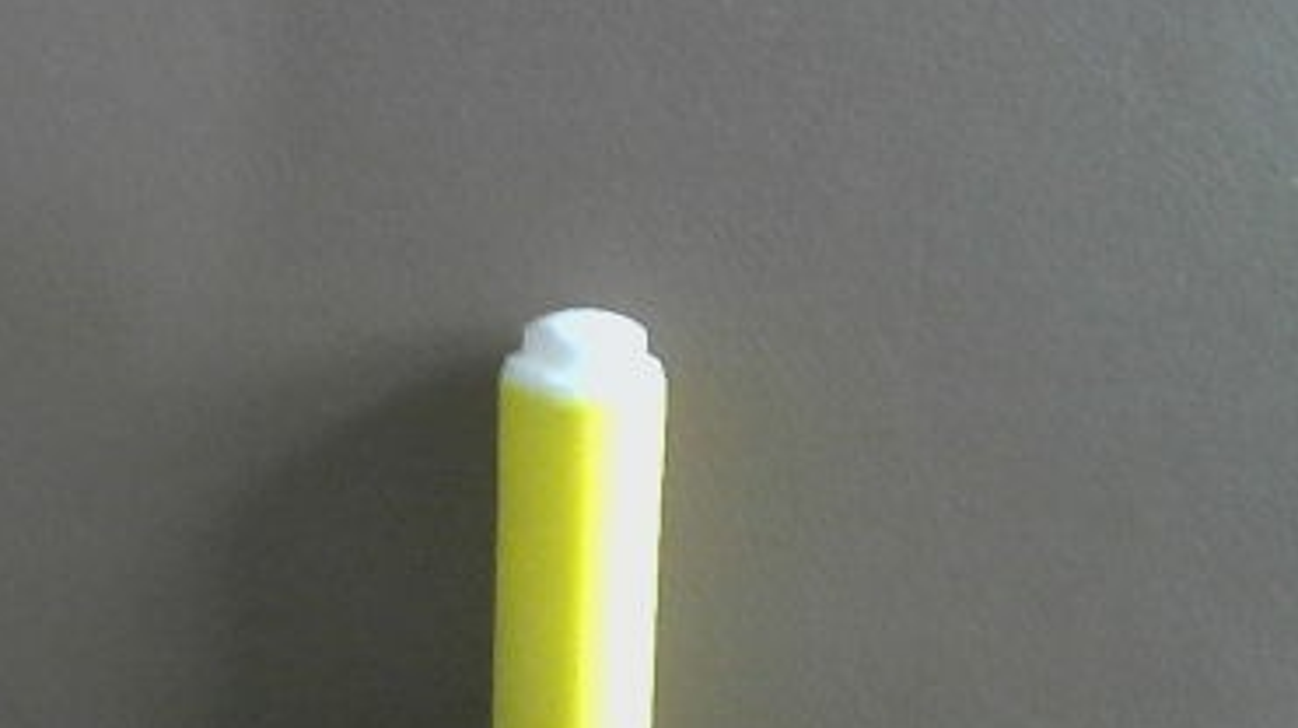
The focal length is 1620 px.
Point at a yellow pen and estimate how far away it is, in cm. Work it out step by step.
Position in the image: (575, 684)
Opposite edges: (493, 650), (654, 653)
Size in the image = √((654 - 493)² + (653 - 650)²) = 161 px
Actual size ≈ 1.6 cm
Depth = focal length · actual size / size in the image = 1620 · 1.6 / 161 = 16.1 cm
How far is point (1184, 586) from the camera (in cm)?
16.9
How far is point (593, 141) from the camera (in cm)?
16.3
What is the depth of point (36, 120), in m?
0.161
